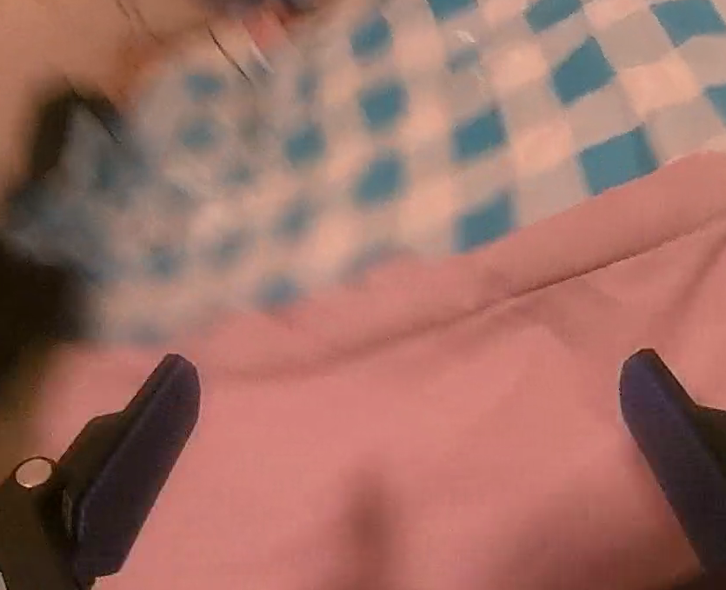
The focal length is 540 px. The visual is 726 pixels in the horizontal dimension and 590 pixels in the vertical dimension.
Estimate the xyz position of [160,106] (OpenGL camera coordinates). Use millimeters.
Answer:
(-316, 277, -743)

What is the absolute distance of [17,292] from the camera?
1.906ft

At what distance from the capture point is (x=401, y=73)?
57.7 centimetres

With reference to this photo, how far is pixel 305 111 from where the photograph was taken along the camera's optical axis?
2.181ft

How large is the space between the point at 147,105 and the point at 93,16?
0.527 m

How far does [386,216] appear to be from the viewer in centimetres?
49.3

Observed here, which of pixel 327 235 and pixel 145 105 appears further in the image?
pixel 145 105

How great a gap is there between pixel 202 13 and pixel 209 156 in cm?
47.0

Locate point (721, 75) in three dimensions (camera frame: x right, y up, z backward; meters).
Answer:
(0.271, 0.158, -0.314)

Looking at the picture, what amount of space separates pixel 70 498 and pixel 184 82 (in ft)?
2.625

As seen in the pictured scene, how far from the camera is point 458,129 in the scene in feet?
1.630

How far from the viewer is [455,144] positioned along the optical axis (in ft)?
1.609

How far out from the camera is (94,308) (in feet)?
2.263

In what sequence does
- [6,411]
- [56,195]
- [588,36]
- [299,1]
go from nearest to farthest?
[588,36], [6,411], [56,195], [299,1]

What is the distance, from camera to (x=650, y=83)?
355 millimetres

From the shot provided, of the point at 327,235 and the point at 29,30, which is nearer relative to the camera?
the point at 327,235

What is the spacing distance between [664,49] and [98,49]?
122.8 cm

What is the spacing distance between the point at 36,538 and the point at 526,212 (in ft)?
1.232

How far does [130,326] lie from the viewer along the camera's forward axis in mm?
656

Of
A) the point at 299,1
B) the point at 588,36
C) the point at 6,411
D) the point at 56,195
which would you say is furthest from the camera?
the point at 299,1

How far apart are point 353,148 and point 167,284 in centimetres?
30.0

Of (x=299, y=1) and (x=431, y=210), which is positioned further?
(x=299, y=1)

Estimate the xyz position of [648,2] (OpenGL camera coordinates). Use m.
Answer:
(0.259, 0.260, -0.383)
